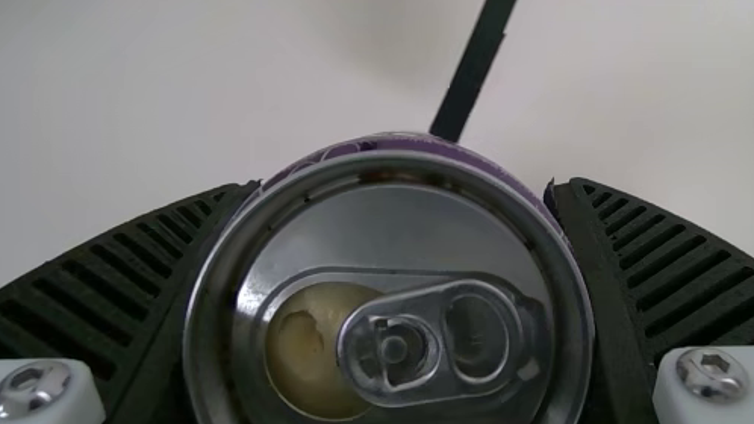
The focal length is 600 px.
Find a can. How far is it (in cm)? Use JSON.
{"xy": [391, 326], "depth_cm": 8.1}
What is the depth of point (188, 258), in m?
0.092
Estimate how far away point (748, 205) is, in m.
0.400
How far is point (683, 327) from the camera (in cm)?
7.7
